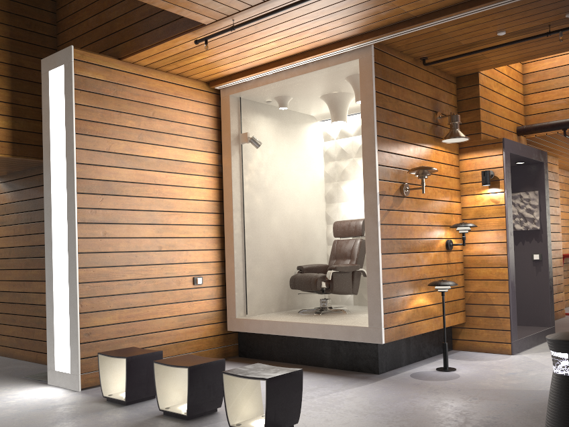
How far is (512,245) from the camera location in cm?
632

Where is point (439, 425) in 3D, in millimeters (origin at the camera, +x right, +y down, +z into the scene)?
(1015, 1388, 3810)

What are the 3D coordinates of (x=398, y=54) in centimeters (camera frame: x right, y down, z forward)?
(110, -153, 575)

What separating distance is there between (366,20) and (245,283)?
3085mm

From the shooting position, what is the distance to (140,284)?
19.0 ft

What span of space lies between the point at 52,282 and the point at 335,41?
3438 mm

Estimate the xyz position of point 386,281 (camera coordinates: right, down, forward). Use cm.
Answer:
(93, 62, 534)

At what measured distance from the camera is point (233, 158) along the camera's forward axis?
6609 millimetres

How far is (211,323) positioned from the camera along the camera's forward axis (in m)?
6.44

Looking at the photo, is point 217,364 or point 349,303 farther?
point 349,303

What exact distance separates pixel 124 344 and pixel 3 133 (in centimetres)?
248

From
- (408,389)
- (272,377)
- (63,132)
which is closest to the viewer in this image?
(272,377)

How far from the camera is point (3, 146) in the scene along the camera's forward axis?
6104mm

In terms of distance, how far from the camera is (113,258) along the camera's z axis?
5.60m

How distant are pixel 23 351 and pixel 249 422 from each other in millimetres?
4185

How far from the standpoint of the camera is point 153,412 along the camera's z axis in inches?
175

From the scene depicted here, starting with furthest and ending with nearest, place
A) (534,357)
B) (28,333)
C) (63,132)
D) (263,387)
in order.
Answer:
1. (28,333)
2. (534,357)
3. (63,132)
4. (263,387)

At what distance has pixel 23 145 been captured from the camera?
20.5 ft

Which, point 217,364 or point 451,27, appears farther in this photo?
point 451,27

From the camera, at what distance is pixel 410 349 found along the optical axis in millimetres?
5907

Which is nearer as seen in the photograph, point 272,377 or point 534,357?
point 272,377

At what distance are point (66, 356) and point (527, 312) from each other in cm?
537

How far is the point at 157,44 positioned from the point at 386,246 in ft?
9.04
